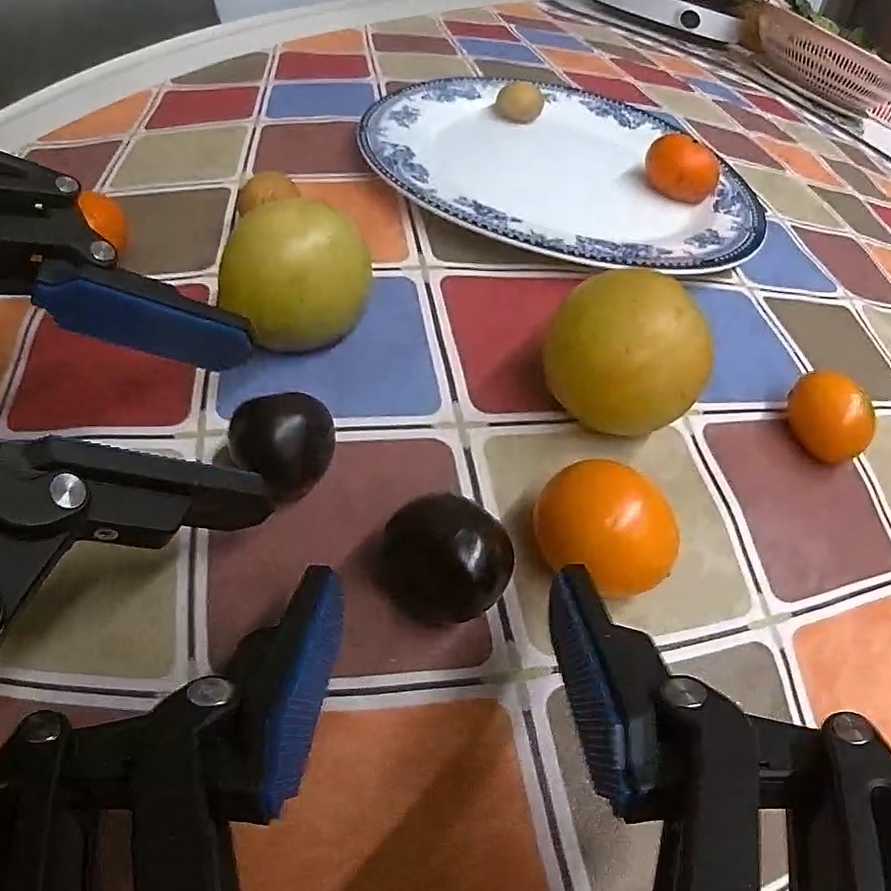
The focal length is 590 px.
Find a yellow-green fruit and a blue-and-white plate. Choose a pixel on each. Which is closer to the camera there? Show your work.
Yellow-green fruit: pixel (630, 344), depth ~ 15.0 cm
Blue-and-white plate: pixel (561, 188), depth ~ 27.3 cm
Compare the depths: 15.0 < 27.3
Answer: yellow-green fruit
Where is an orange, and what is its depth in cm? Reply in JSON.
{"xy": [604, 516], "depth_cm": 13.1}
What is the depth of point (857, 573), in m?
0.155
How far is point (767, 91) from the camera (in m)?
0.544
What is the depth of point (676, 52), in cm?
57.6
